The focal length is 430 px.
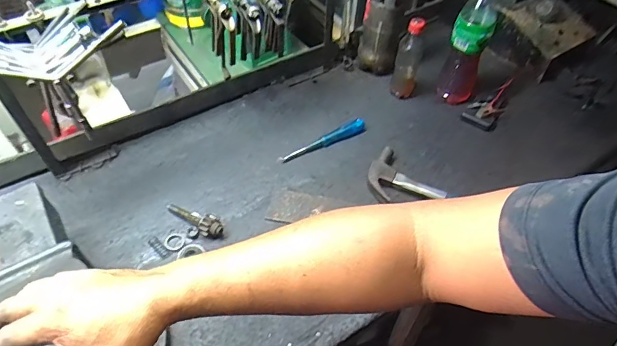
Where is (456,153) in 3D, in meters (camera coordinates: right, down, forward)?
(0.314, -0.042, 0.914)

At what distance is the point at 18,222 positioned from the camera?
615 millimetres

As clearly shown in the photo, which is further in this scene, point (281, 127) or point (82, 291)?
point (281, 127)

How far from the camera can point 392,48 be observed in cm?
103.7

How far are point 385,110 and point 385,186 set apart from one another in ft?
0.750

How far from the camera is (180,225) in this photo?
2.607 ft

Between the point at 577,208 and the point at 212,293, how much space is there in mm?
291

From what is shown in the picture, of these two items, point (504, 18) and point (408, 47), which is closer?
point (408, 47)

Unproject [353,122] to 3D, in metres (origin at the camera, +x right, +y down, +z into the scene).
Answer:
(0.097, -0.111, 0.939)

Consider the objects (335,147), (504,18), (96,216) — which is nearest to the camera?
(96,216)

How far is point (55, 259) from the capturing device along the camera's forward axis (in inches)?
21.19

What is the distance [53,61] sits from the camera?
2.069 feet

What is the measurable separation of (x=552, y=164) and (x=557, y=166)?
1.3 cm

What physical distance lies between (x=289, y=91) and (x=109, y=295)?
0.742 meters

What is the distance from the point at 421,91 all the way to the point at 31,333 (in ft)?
2.943

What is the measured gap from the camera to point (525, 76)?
102.8 cm

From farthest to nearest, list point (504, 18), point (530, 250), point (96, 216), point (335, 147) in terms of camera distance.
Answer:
point (504, 18)
point (335, 147)
point (96, 216)
point (530, 250)

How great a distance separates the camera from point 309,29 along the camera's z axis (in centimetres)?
135.5

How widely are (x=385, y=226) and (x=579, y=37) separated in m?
0.957

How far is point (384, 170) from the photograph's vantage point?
2.799 ft

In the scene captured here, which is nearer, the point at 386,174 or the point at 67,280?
the point at 67,280

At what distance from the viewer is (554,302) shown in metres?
0.306

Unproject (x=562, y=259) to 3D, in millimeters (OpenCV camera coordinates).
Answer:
(171, 58, 289)
